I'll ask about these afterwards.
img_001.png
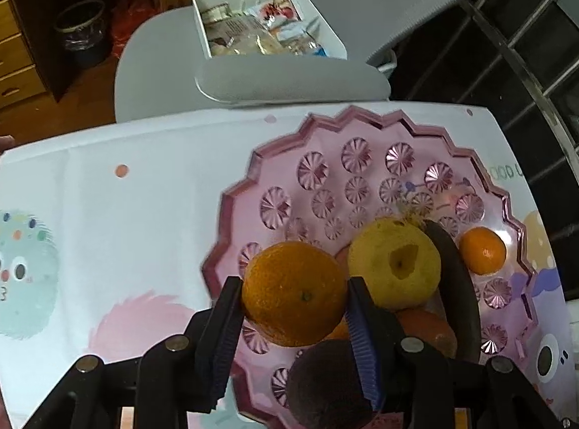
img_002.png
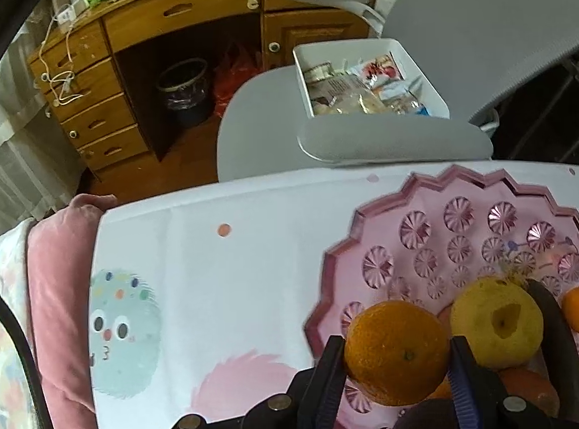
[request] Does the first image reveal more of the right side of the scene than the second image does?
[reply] yes
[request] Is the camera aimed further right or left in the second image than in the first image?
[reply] left
